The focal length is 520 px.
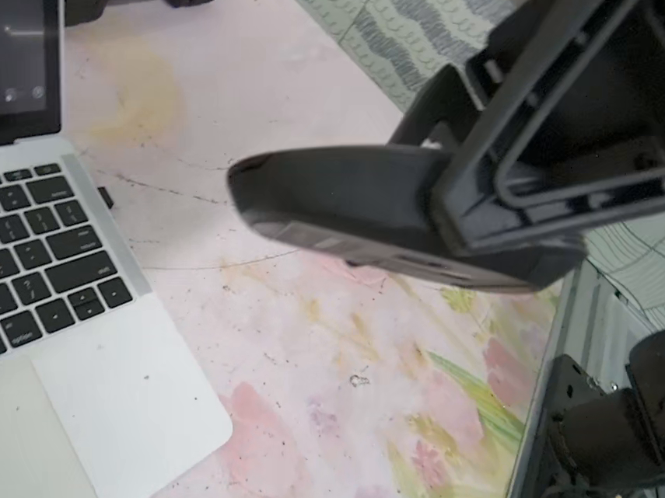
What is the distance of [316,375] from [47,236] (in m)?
0.194

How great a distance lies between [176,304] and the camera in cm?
32.1

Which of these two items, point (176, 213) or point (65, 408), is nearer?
point (65, 408)

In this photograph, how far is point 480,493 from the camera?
39.9 cm

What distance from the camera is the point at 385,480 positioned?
1.153 feet

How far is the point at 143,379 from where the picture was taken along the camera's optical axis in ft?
0.887

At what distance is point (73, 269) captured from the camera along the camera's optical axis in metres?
0.278

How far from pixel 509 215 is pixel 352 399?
267 mm

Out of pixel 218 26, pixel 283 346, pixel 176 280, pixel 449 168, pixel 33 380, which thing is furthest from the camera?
pixel 218 26

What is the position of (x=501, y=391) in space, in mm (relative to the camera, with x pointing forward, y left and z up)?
(481, -137, -115)

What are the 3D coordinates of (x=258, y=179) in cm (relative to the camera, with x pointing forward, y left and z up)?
(13.0, 2.0, 1.6)

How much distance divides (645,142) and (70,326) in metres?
0.252

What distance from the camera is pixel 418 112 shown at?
0.202 metres

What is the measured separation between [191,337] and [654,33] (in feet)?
0.852

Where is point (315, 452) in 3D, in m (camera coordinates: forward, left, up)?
(0.328, 0.014, -0.120)

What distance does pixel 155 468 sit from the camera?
250 millimetres

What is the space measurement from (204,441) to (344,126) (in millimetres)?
370

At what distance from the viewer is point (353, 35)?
734mm

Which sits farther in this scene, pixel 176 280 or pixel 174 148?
pixel 174 148

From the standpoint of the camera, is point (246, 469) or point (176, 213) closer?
point (246, 469)

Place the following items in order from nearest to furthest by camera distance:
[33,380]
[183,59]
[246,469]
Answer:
[33,380], [246,469], [183,59]

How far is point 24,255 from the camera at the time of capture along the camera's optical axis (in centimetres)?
26.4

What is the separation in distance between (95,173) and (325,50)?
0.373 metres
